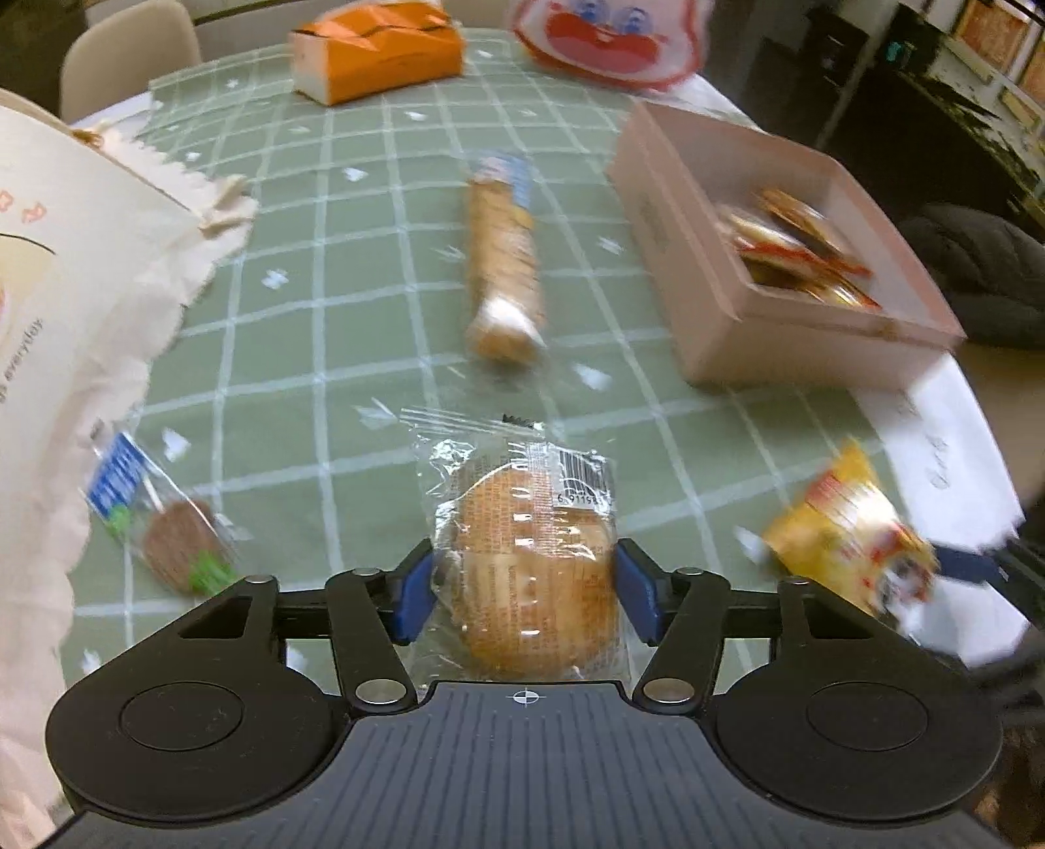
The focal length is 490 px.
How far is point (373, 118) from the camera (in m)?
0.340
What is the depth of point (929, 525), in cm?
22.1
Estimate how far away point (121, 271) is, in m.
0.190
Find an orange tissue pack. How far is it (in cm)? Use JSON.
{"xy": [378, 46], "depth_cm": 32.2}
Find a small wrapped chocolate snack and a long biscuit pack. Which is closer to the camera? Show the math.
Small wrapped chocolate snack: pixel (168, 530), depth ≈ 15.4 cm
Long biscuit pack: pixel (503, 260), depth ≈ 22.4 cm
Comparison: 15.4 < 22.4
Closer: small wrapped chocolate snack
